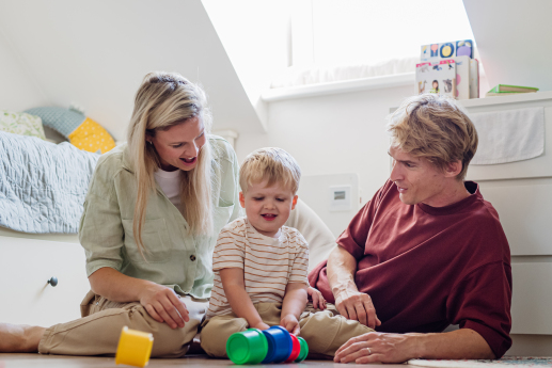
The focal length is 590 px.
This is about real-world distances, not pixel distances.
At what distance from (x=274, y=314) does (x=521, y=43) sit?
4.69 ft

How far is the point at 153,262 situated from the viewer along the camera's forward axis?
1.48 m

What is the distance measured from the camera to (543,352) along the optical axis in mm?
1585

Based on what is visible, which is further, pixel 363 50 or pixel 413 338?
pixel 363 50

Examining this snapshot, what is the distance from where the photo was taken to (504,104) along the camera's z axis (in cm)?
171

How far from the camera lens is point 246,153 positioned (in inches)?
120

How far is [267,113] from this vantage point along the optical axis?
9.93ft

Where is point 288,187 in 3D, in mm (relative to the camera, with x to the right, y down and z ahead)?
(31, 8, 1418)

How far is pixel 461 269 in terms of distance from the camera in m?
1.30

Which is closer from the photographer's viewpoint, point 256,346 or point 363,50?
point 256,346

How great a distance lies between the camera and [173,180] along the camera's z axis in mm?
1554

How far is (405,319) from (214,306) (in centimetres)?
45

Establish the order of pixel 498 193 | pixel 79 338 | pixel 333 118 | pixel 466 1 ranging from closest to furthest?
1. pixel 79 338
2. pixel 498 193
3. pixel 466 1
4. pixel 333 118

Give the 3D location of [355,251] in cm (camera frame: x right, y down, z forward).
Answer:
(21, 18, 159)

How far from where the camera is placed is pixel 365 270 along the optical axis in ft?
4.81

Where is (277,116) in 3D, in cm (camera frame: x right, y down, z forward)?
(1, -34, 300)

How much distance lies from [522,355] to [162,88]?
117 cm

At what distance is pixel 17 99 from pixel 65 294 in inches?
51.4

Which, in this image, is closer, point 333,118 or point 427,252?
point 427,252

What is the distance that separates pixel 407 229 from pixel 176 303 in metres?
0.57

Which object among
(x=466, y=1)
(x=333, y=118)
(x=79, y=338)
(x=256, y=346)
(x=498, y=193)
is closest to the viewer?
(x=256, y=346)

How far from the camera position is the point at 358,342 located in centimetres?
118

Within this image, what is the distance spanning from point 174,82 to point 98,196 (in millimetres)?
341
